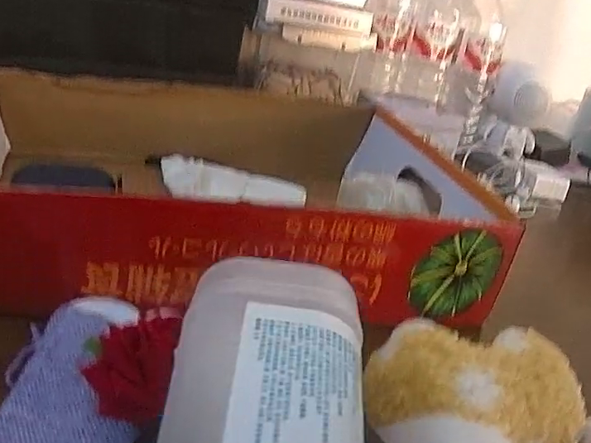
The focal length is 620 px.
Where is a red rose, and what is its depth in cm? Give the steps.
Position in the image: (127, 374)
Endpoints: (117, 418), (136, 322)
Size in the image = √((136 - 117)² + (418 - 322)²) = 98 px
Actual size ≈ 3.6 cm
Distance from the camera = focal length × actual size / size in the image = 620 × 3.6 / 98 = 22.8 cm
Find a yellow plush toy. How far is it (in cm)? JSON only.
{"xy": [504, 404], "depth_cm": 21.2}
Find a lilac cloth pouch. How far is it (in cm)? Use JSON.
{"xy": [49, 419], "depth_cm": 22.4}
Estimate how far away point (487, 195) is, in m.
0.367
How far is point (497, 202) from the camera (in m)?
0.357
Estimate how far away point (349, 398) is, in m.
0.117
